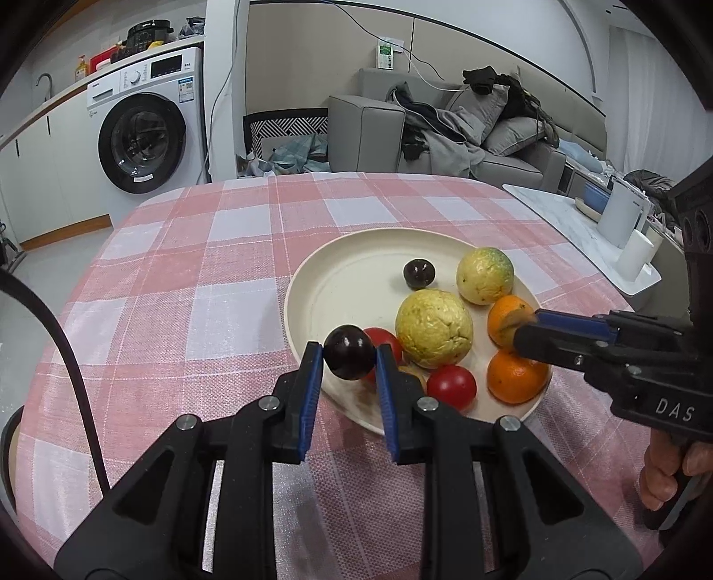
### Between the orange near (516, 379) and the dark round fruit near (350, 353), which has the smaller pixel column number, counting from the image's left edge: the orange near (516, 379) or the dark round fruit near (350, 353)?
the dark round fruit

### If you stood in front of the camera looking at it, would the orange near (516, 379) be on your left?
yes

